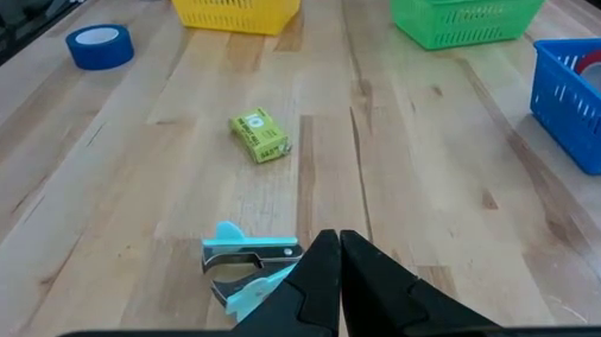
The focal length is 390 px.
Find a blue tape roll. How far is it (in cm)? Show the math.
Position in the image: (101, 49)
Endpoints: (71, 54), (130, 40)
Size in the image = sqrt((130 - 71)^2 + (54 - 40)^2) = 61 px
Real size: about 5.9 cm
Depth = focal length * real size / size in the image = 390 * 5.9 / 61 = 37.7 cm
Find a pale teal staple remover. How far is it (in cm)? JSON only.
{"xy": [272, 253], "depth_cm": 20.7}
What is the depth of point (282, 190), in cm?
26.5
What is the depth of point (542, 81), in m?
0.303
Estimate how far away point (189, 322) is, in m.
0.194
